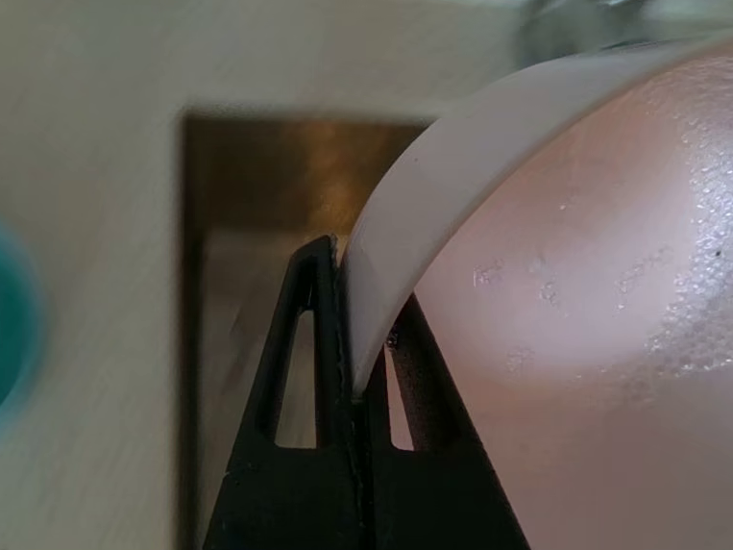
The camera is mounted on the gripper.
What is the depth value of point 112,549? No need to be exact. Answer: That's 29 centimetres.
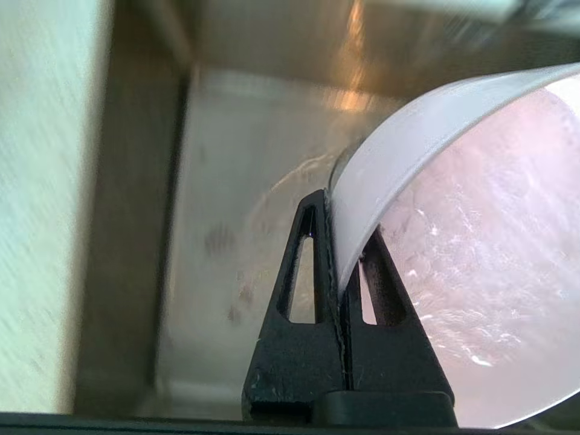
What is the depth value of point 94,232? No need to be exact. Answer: That's 25 centimetres.
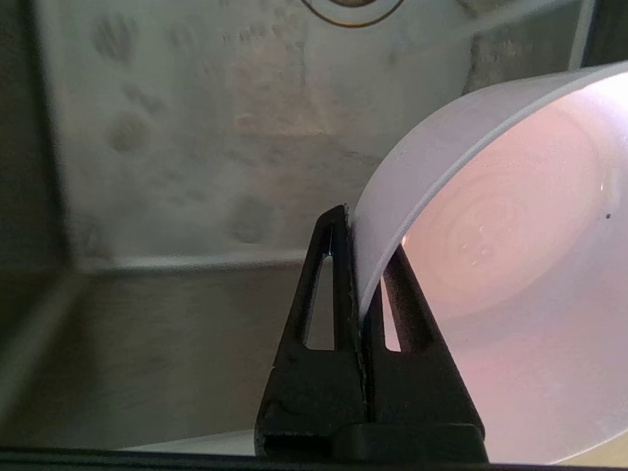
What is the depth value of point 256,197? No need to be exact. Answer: That's 39 centimetres.
